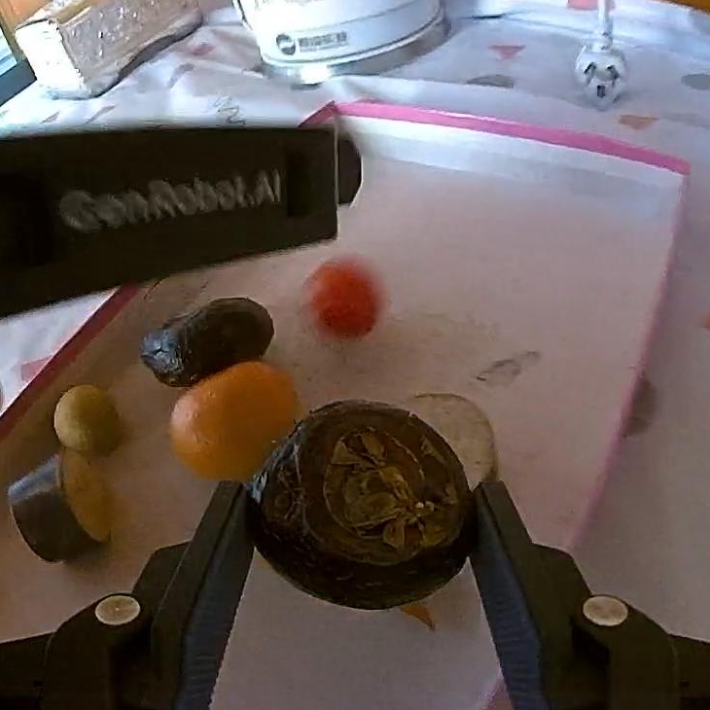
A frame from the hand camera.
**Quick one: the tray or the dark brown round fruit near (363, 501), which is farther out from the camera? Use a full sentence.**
Depth comparison of the dark brown round fruit near (363, 501) and the tray: the farther is the tray.

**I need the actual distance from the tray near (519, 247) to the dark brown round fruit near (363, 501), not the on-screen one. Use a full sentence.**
The actual distance between the tray near (519, 247) and the dark brown round fruit near (363, 501) is close to 6.4 in.

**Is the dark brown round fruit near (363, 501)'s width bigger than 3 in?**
no

